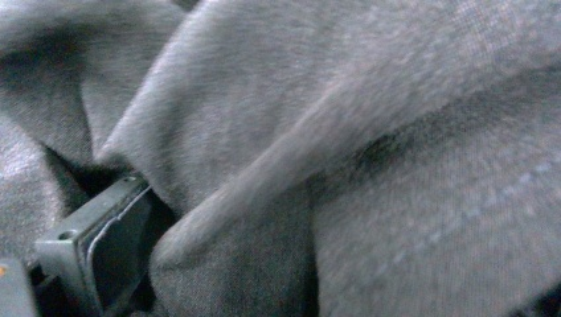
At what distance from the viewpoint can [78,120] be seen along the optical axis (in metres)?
0.101

